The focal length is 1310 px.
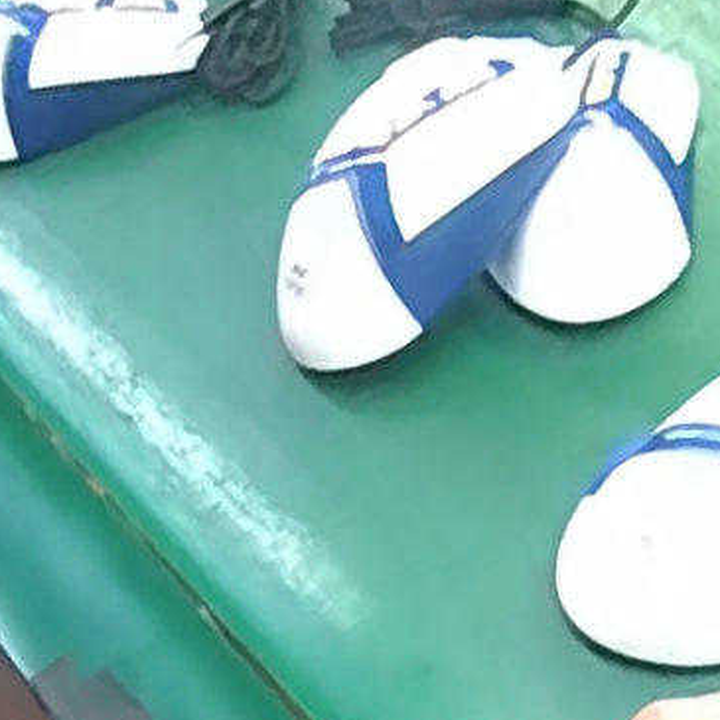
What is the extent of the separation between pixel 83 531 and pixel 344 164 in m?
0.146

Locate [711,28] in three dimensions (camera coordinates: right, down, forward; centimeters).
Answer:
(14.1, -13.3, 53.7)

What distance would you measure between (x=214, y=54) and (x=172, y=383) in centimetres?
16.5

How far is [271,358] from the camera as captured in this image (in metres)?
0.465

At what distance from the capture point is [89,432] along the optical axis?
453 millimetres

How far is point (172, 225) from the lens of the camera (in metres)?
0.521

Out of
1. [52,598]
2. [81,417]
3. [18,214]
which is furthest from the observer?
[18,214]

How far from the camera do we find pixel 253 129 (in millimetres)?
549

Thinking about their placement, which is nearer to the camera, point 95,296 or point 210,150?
point 95,296

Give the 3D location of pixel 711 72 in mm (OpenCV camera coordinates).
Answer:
(135, -110, 512)

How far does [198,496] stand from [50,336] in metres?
0.099

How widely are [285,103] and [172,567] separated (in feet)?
0.735

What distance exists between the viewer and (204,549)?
0.414 metres

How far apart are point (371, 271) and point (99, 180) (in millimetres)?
172

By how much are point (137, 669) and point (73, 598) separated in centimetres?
3.6

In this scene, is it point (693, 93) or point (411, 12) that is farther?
point (411, 12)

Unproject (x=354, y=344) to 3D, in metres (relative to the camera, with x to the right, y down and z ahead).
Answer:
(-0.002, -0.005, 0.425)

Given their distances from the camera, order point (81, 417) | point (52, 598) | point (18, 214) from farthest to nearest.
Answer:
point (18, 214) > point (81, 417) > point (52, 598)

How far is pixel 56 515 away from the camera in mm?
429

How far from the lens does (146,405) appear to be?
1.505ft

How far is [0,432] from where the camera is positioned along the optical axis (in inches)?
17.90

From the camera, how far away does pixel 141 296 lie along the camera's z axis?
1.630 ft

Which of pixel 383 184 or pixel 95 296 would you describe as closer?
pixel 383 184
